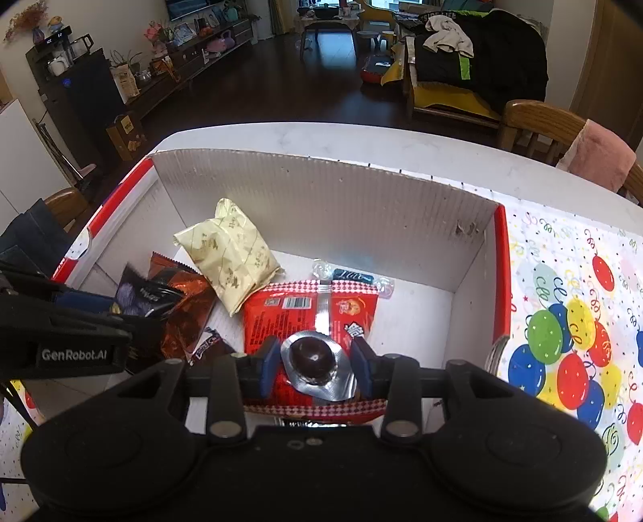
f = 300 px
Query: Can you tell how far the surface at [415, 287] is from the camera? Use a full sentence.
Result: From where the picture was taken, the surface at [415, 287] is about 25 centimetres away.
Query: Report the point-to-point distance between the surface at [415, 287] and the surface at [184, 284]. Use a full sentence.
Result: The surface at [415, 287] and the surface at [184, 284] are 19 centimetres apart.
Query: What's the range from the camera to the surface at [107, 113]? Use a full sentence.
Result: The distance between the camera and the surface at [107, 113] comes out to 154 centimetres.
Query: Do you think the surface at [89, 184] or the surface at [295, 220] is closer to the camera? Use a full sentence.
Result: The nearer to the camera, of the surface at [89, 184] and the surface at [295, 220], is the surface at [295, 220].
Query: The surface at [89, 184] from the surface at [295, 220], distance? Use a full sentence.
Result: The distance of the surface at [89, 184] from the surface at [295, 220] is about 221 centimetres.
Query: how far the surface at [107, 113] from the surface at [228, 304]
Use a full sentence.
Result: In the real scene, the surface at [107, 113] and the surface at [228, 304] are separated by 228 centimetres, point to point.
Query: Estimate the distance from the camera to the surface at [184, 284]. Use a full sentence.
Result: Looking through the camera, the surface at [184, 284] is about 22 centimetres away.
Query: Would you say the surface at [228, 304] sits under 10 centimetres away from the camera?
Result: No.
